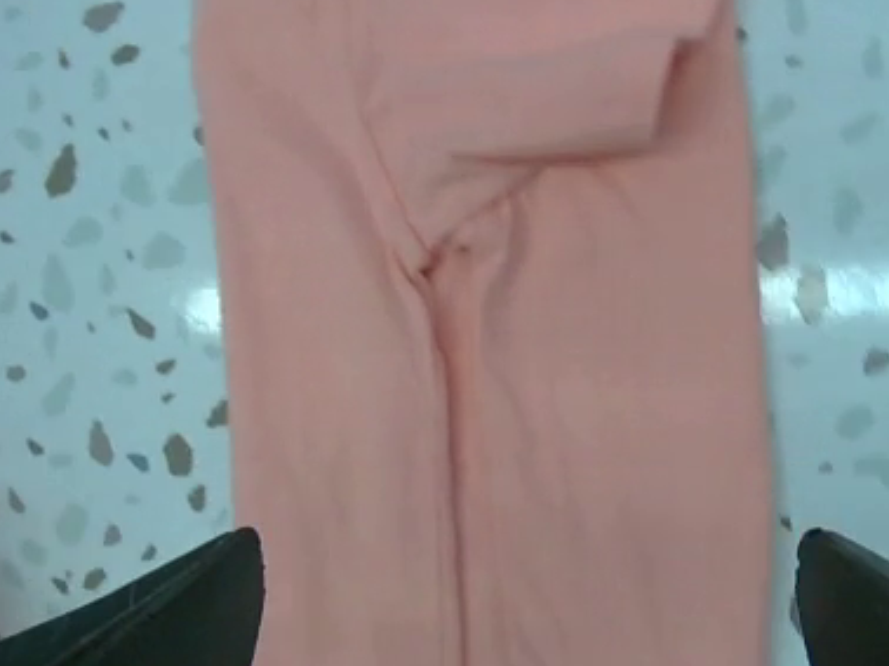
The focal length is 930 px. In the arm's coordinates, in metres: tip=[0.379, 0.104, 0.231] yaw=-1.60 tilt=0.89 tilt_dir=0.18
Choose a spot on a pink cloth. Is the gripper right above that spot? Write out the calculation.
Pink cloth: pixel (466, 69)
Going straight down, the gripper lands at: (667, 481)
Offset right in the image ≈ -0.079 m
Offset up in the image ≈ 0.164 m
Image right, in the arm's axes = (cos(yaw), sin(yaw)) = (cos(-1.60), sin(-1.60)) = (-0.029, -1.000)
Image up, in the arm's axes = (-sin(yaw), cos(yaw)) = (1.000, -0.029)
Move = offset right · image right + offset up · image up = -0.079 · (-0.029, -1.000) + 0.164 · (1.000, -0.029) = (0.166, 0.074) m
New position = tip + move = (0.379, 0.104) + (0.166, 0.074) = (0.545, 0.178) m
Length of the move = √(0.166² + 0.074²) = 0.182 m
Lined up (within 0.02 m)? 0.182 ≥ 0.02, so no
